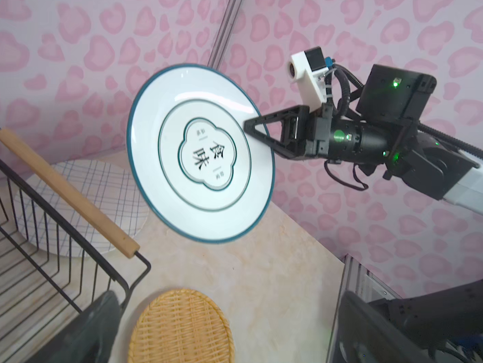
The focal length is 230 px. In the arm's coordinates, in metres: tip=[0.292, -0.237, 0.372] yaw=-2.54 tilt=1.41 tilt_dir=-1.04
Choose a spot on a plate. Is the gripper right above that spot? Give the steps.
Plate: pixel (202, 168)
Where the gripper would land: below the image
Error right in the image ≈ 0.000 m
Error up in the image ≈ 0.177 m
Image right, in the arm's axes = (cos(yaw), sin(yaw)) = (cos(-2.54), sin(-2.54)) = (-0.824, -0.566)
Image up, in the arm's axes = (-sin(yaw), cos(yaw)) = (0.566, -0.824)
Move = error right · image right + error up · image up = 0.000 · (-0.824, -0.566) + 0.177 · (0.566, -0.824) = (0.100, -0.146) m
Goal = tip + move = (0.292, -0.237) + (0.100, -0.146) = (0.392, -0.383) m
Distance to move = √(0.100² + (-0.146)²) = 0.177 m
Lined up (within 0.02 m)? 0.177 ≥ 0.02, so no
